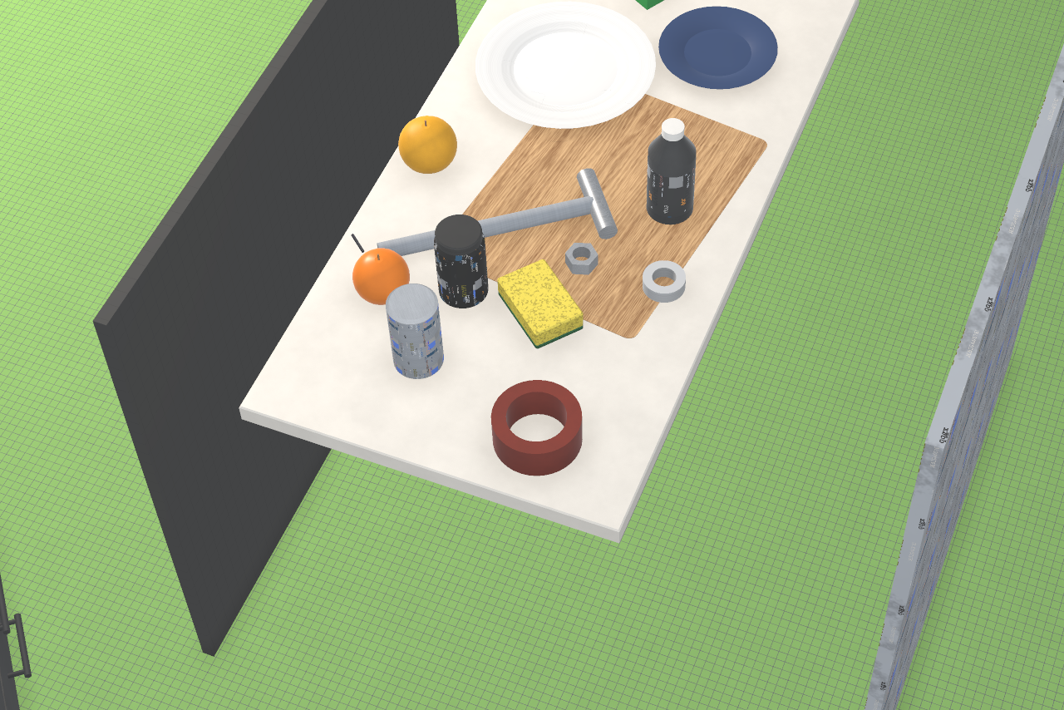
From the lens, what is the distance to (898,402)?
3.415 m

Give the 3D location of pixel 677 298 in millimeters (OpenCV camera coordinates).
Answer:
(194, -76, 2602)

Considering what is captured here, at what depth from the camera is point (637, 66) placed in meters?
2.854

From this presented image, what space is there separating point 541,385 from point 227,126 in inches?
23.24

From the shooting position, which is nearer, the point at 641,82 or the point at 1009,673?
the point at 641,82

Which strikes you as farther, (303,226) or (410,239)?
(303,226)

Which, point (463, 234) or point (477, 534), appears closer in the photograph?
point (463, 234)

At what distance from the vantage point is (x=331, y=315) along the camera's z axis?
2604 mm

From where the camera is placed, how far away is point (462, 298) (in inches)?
101.57

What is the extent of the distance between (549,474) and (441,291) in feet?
1.021

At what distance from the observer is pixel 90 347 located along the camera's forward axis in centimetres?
354.1

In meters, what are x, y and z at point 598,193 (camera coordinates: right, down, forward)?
(0.092, -0.222, 2.687)

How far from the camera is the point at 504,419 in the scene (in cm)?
243.4

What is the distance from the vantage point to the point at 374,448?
2.471 m

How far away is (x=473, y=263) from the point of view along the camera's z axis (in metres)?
2.532

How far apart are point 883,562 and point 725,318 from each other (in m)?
0.564

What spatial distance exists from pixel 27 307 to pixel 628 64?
1.342 metres
